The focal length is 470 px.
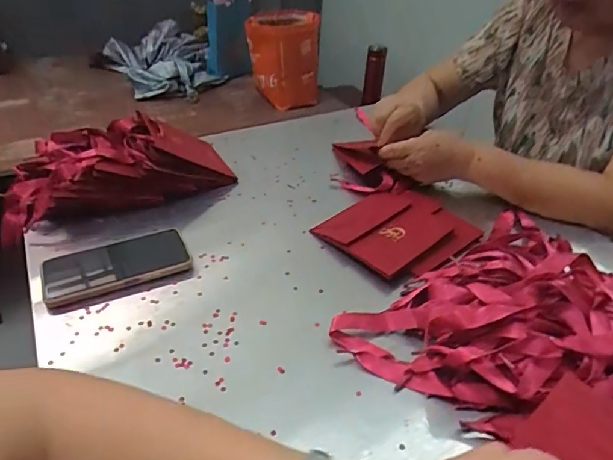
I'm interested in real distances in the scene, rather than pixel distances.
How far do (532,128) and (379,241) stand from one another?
46.8 centimetres

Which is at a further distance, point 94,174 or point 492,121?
point 492,121

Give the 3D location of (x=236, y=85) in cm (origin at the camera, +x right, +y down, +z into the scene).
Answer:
(-25.1, -51.8, 166.9)

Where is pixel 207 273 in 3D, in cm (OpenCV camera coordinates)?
(-12.0, 5.3, 56.5)

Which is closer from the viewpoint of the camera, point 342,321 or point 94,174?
point 342,321

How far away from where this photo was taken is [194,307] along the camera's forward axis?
0.518 meters

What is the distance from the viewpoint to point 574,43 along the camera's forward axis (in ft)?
2.571

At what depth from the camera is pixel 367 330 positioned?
500 mm

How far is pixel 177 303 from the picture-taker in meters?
0.524

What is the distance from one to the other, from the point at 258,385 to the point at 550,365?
0.270 metres

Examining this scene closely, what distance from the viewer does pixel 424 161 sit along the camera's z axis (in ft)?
2.234

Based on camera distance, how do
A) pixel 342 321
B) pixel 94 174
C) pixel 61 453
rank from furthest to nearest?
1. pixel 94 174
2. pixel 342 321
3. pixel 61 453

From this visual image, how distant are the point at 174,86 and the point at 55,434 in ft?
5.017

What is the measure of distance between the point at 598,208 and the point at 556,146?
0.654ft

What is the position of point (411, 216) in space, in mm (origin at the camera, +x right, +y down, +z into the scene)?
(146, -19, 648)

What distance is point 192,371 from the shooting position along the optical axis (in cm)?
45.3

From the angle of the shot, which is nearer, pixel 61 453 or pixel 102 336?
pixel 61 453

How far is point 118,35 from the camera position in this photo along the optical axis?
5.642ft

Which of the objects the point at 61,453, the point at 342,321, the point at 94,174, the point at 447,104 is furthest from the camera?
the point at 447,104

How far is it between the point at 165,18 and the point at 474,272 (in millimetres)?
1511

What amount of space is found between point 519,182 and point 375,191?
211mm

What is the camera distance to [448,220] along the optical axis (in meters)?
0.650

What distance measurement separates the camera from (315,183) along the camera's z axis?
728 millimetres
